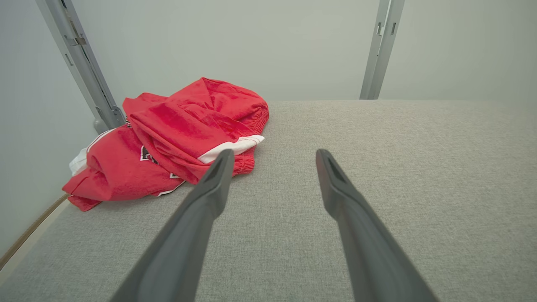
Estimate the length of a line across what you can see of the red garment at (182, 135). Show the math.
Physical span ≈ 26.2 cm
Endpoints: (86, 159), (268, 114)
Span in the image = sqrt((268 - 86)^2 + (159 - 114)^2) = 187 px
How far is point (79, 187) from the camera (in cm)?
23.7
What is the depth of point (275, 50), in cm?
69.3
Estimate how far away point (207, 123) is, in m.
0.295
